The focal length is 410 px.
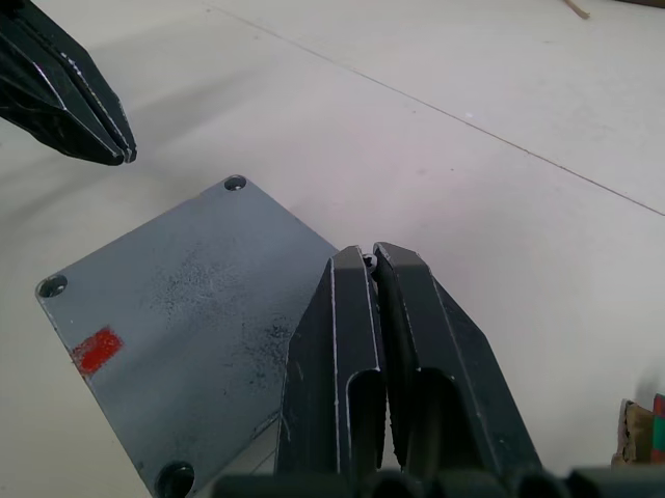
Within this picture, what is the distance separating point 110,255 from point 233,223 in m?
0.038

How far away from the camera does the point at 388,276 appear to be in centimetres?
8.6

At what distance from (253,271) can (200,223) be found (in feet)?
0.095

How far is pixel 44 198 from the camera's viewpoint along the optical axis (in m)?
0.227

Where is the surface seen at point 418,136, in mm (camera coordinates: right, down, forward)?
(51, -70, 254)

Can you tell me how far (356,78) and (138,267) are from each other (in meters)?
0.244

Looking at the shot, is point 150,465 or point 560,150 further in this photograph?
point 560,150

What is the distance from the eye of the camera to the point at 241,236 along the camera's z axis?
13.0cm

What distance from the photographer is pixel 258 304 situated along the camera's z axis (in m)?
0.112

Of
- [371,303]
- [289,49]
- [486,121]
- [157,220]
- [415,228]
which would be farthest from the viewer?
[289,49]

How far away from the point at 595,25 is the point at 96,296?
44.0 centimetres

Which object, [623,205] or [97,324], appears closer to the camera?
[97,324]

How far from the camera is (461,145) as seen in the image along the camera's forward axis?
0.246m

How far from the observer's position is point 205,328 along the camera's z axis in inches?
4.30

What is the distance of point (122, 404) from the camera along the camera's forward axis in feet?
0.316

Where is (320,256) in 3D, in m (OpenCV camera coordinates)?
(-0.004, 0.003, 0.122)

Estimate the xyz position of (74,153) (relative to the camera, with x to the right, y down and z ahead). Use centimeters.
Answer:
(-8.6, -3.1, 13.2)

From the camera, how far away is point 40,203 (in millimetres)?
225

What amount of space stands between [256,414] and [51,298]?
72mm

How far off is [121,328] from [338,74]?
26.5 centimetres

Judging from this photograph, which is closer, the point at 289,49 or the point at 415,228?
the point at 415,228

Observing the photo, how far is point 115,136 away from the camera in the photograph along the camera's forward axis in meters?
0.131

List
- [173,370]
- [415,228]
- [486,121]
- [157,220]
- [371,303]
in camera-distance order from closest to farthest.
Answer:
[371,303]
[173,370]
[157,220]
[415,228]
[486,121]
